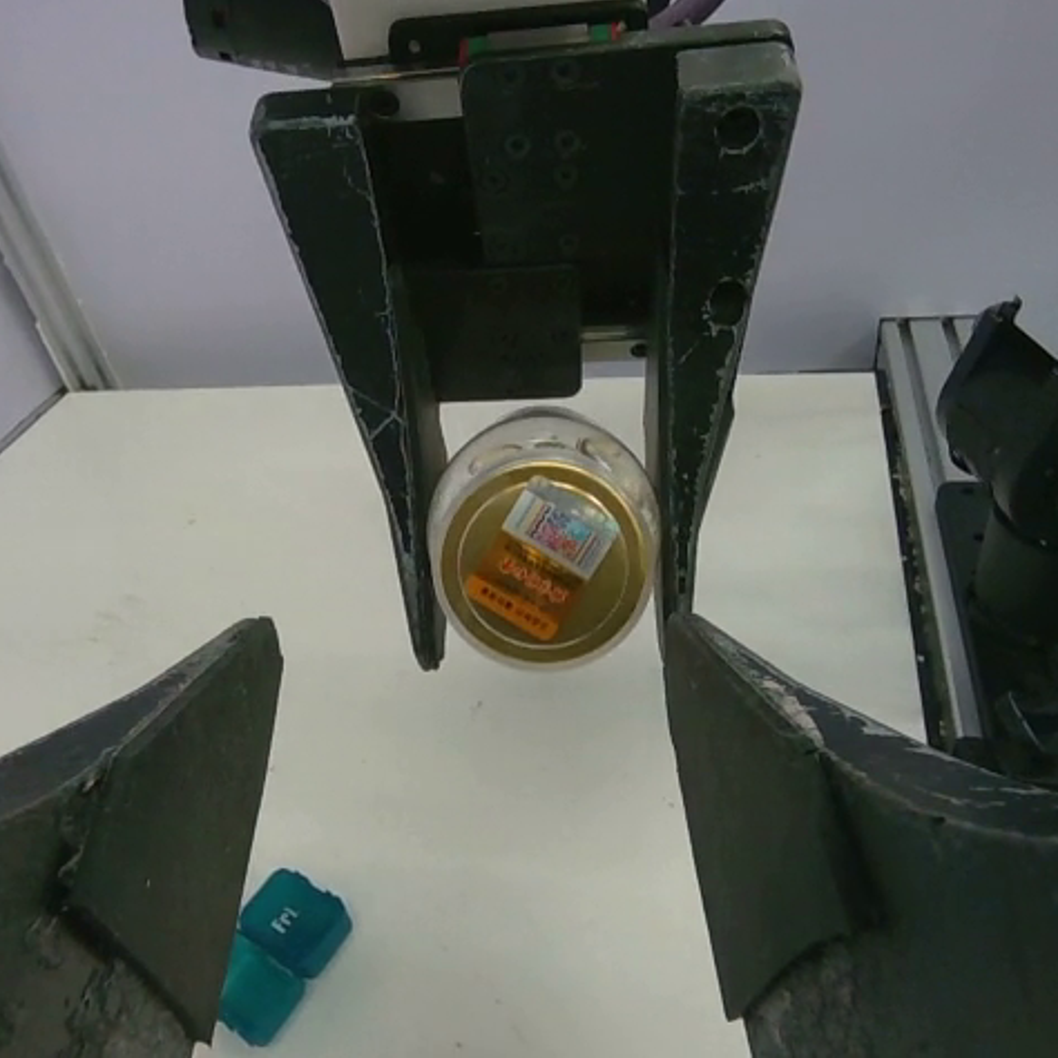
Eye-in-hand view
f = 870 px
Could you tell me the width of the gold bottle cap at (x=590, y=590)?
approximately 1.5 inches

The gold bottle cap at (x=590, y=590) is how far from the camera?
approximately 6.1 inches

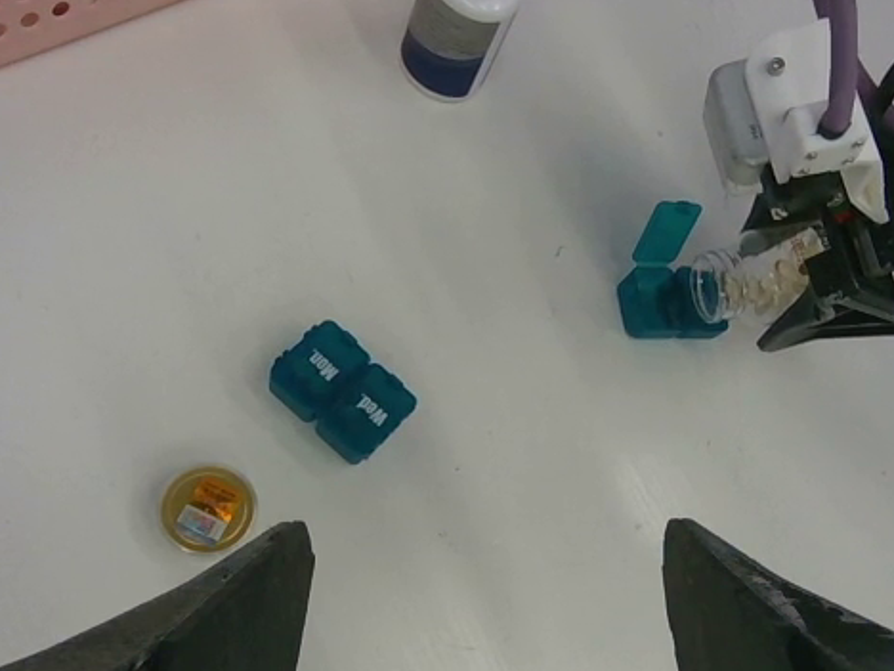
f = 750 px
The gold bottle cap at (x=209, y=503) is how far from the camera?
approximately 11.9 inches

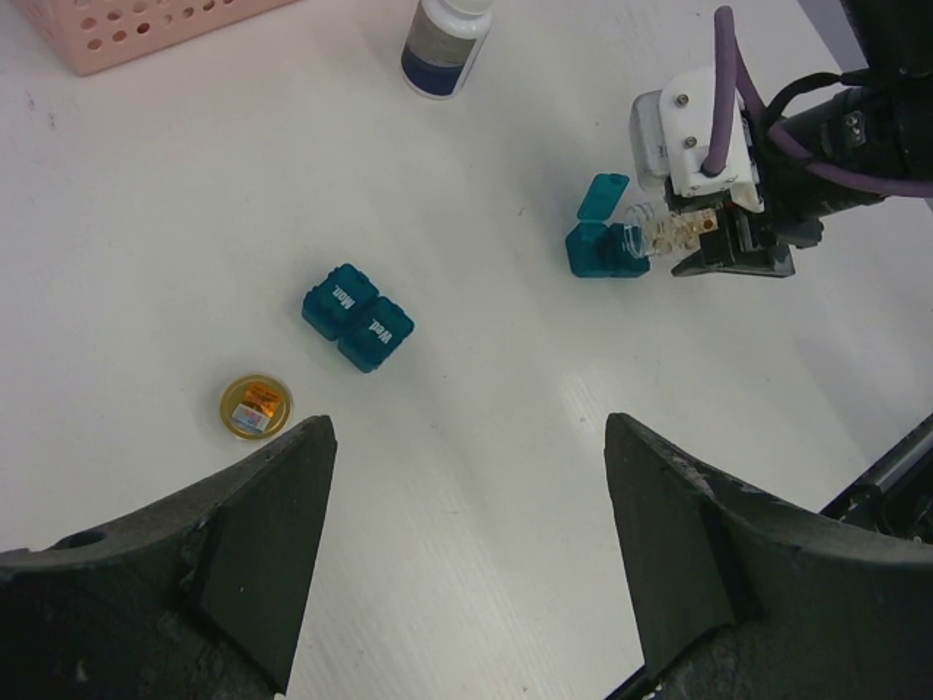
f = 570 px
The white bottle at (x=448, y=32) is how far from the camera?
approximately 14.6 inches

